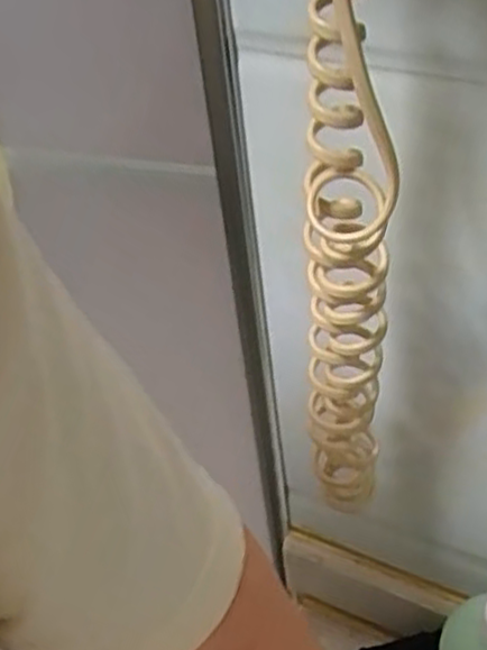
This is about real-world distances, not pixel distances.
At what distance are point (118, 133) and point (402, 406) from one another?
0.291 meters

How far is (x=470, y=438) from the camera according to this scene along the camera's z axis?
420 millimetres

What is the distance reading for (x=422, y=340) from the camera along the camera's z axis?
1.300 feet

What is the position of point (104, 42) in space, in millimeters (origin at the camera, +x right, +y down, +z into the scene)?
(-88, -180, 550)

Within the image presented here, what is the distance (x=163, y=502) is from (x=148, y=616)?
37mm

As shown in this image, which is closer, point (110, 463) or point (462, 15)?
point (110, 463)

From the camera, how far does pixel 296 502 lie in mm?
542

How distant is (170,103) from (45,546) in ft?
1.239

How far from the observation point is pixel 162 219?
0.614m

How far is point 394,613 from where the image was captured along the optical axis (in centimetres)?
54.0

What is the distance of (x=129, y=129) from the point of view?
57.9cm

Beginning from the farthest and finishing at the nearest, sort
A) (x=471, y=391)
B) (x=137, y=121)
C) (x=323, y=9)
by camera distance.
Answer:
1. (x=137, y=121)
2. (x=471, y=391)
3. (x=323, y=9)

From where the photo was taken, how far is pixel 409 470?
1.513ft

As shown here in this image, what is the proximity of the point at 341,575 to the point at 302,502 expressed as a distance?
0.062m

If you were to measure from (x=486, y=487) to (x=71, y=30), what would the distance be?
39.2cm

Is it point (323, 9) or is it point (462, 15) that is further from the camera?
point (462, 15)

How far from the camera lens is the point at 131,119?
22.60 inches

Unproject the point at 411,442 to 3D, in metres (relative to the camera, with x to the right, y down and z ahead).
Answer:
(0.095, 0.067, 0.445)

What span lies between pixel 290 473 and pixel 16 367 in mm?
334

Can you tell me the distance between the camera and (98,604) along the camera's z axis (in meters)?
0.244

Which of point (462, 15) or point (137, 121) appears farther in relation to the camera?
point (137, 121)

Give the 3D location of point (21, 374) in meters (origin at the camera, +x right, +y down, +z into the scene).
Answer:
(-0.060, 0.014, 0.225)

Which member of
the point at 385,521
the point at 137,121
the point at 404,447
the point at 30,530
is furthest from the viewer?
the point at 137,121
